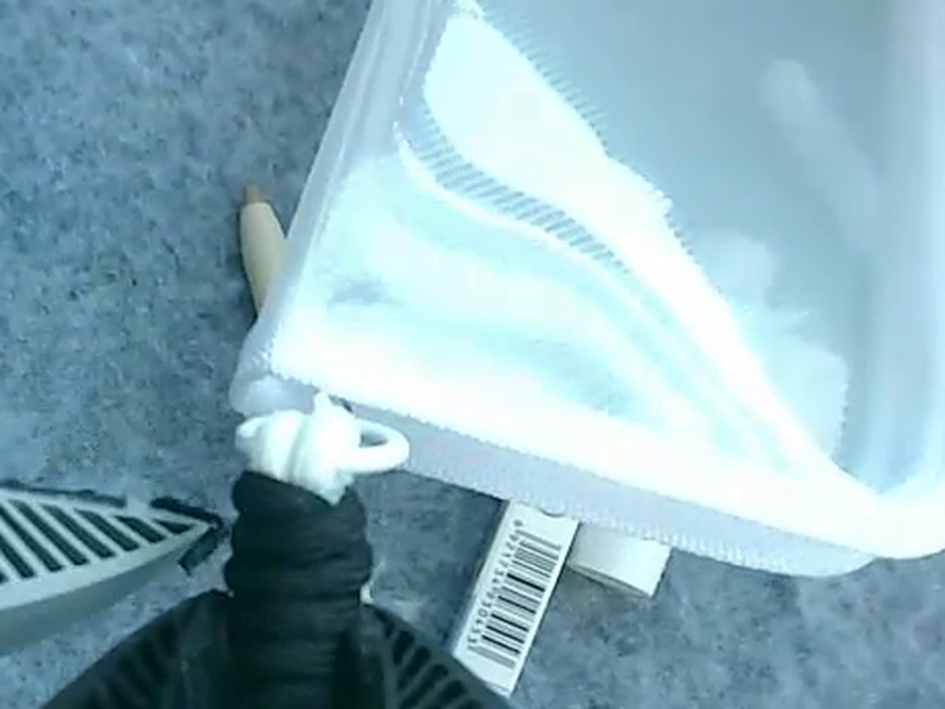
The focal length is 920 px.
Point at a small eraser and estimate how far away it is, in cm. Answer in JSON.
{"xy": [621, 562], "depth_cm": 19.6}
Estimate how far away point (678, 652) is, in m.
0.21
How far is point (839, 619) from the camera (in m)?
0.21
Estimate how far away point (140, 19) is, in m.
0.23
